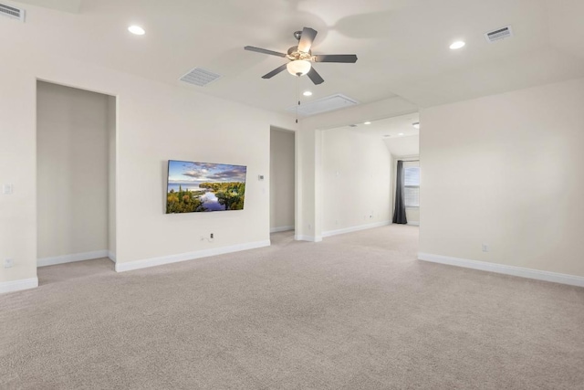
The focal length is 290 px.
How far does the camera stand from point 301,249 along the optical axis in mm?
6336

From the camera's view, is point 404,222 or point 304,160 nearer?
point 304,160

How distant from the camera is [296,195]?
755cm

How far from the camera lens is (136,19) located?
3.06 m

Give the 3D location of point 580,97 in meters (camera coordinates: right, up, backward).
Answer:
(4.01, 1.36, -4.01)

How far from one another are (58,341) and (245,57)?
3705 mm

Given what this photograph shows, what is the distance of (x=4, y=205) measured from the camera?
3703 mm

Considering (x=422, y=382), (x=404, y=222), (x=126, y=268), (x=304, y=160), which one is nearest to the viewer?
(x=422, y=382)

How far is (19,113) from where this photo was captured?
3.79m

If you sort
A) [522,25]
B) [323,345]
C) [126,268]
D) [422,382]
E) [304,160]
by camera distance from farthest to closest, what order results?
1. [304,160]
2. [126,268]
3. [522,25]
4. [323,345]
5. [422,382]

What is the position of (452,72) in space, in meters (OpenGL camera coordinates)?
(2.33, 1.78, -4.21)

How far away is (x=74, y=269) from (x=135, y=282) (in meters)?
1.49

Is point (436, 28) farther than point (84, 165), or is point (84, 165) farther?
point (84, 165)

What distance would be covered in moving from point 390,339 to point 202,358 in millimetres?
1612

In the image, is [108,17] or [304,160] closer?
[108,17]

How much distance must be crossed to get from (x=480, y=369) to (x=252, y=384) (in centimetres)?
169

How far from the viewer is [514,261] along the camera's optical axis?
454cm

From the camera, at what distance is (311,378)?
6.73ft

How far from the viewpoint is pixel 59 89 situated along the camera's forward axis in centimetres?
514

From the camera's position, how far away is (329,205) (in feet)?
27.3

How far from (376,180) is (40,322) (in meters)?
9.38

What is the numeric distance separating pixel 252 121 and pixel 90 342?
16.2 feet

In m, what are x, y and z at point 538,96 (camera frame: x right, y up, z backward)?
(3.69, 1.47, -4.31)
